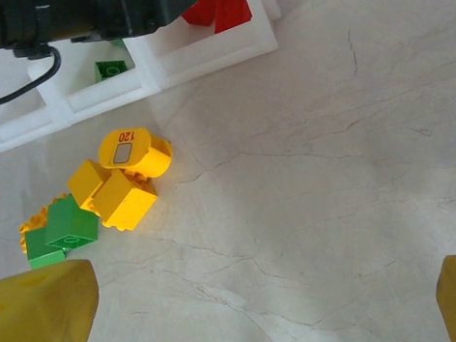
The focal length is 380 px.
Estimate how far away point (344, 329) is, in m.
0.233
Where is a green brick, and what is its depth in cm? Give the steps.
Position in the image: (72, 226)
Edge pixels: (48, 218), (98, 226)
Size in the image = sqrt((98 - 48)**2 + (226 - 218)**2) = 51 px
Actual size ~ 4.4 cm
Distance from the camera = focal length * actual size / size in the image = 380 * 4.4 / 51 = 32.8 cm
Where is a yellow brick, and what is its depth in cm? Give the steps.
Position in the image: (124, 199)
Edge pixels: (106, 225), (136, 181)
Size in the image = sqrt((136 - 106)**2 + (225 - 181)**2) = 53 px
Actual size ~ 4.3 cm
Distance from the camera = focal length * actual size / size in the image = 380 * 4.3 / 53 = 30.8 cm
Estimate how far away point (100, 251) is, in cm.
34.7
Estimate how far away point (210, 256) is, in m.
0.295
